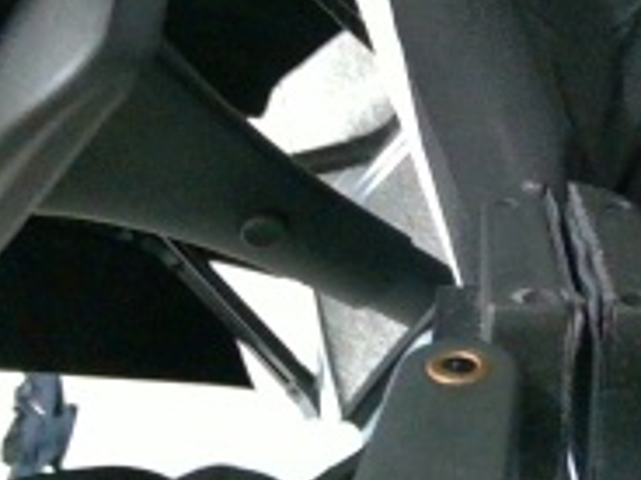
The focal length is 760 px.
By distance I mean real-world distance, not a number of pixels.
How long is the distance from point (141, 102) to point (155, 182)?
5.1cm

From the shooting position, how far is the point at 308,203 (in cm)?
42.2

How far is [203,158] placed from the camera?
0.374 meters

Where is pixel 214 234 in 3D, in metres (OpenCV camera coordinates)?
(-0.053, -0.003, 0.417)

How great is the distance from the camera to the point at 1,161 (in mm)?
343

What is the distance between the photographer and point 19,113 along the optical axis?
318 millimetres

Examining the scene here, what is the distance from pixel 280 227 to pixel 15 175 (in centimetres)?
12.9

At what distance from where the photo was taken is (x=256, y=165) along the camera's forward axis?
0.388 m

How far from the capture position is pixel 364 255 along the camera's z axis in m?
0.461

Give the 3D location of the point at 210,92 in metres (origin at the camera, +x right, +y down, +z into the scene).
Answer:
(-0.048, -0.067, 0.354)

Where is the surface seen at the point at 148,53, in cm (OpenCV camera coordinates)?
(-6.0, -6.8, 28.7)

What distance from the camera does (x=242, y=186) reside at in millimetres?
393

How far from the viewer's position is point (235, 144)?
37.3cm

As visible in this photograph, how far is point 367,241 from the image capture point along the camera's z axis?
18.16 inches
